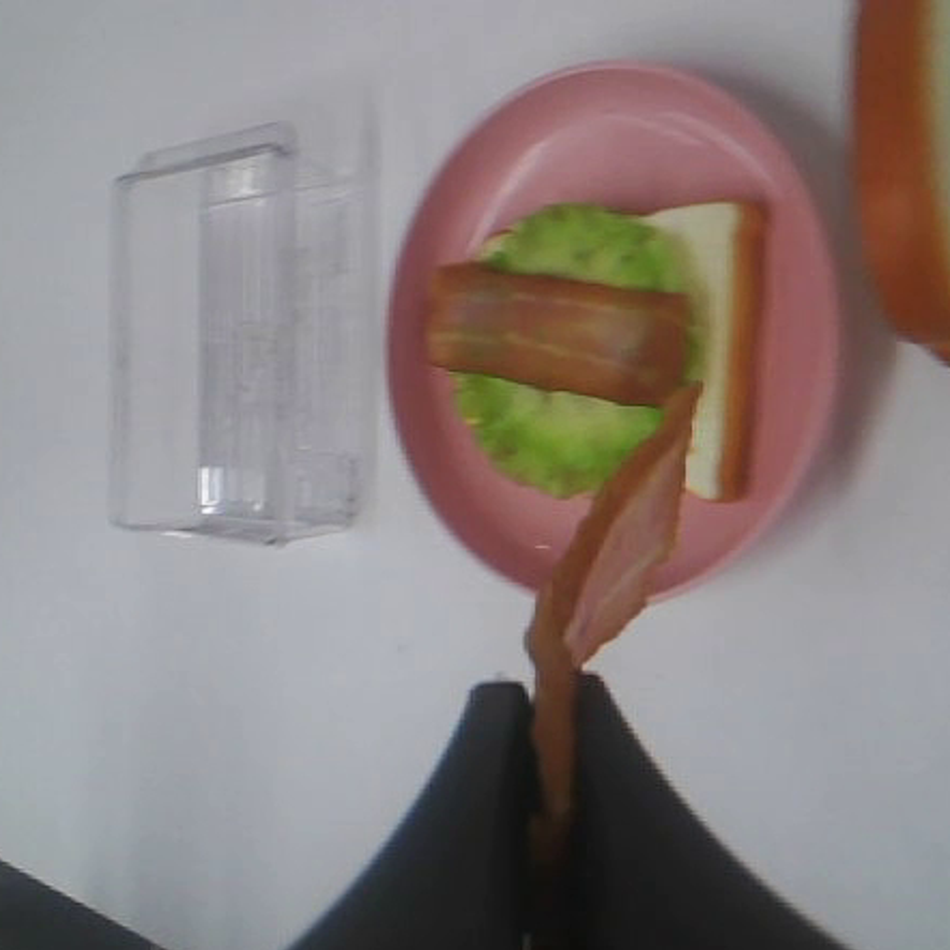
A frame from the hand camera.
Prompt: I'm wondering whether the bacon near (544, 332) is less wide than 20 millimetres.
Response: No.

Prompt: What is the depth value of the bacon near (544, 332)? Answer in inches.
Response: Roughly 16.2 inches.

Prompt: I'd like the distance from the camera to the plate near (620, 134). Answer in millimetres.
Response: Roughly 427 millimetres.

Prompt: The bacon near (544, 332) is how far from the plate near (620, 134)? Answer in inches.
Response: Roughly 3.4 inches.

